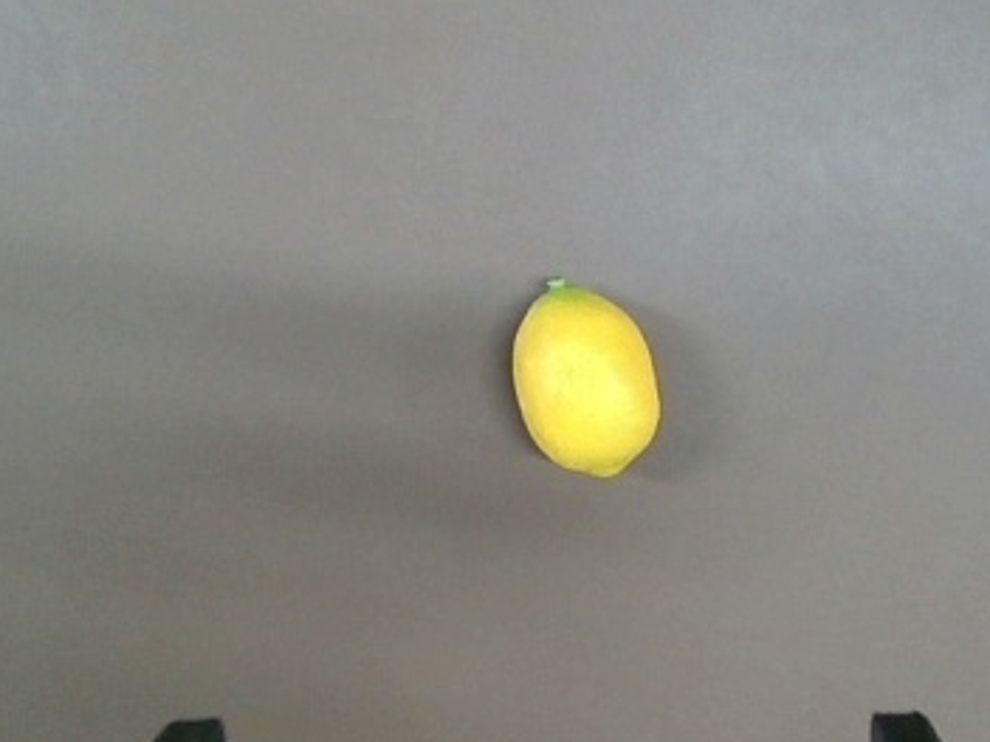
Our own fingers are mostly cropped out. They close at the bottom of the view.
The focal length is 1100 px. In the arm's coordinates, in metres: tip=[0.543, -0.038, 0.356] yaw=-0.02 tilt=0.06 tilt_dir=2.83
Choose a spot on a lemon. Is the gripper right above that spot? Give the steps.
Lemon: at (582, 371)
Spot straight below the gripper: (633, 399)
Error right in the picture: about -0.022 m
Error up in the picture: about 0.014 m
Picture right, in the arm's axes = (cos(yaw), sin(yaw)) = (cos(-0.02), sin(-0.02)) = (1.000, -0.020)
Picture up, in the arm's axes = (-sin(yaw), cos(yaw)) = (0.020, 1.000)
Move = error right * picture right + error up * picture up = -0.022 * (1.000, -0.020) + 0.014 * (0.020, 1.000) = (-0.022, 0.014) m
Target = tip + move = (0.543, -0.038) + (-0.022, 0.014) = (0.521, -0.024) m
Length of the move = sqrt((-0.022)^2 + 0.014^2) = 0.026 m
Lined up (within 0.02 m)? 0.026 >= 0.02, so no
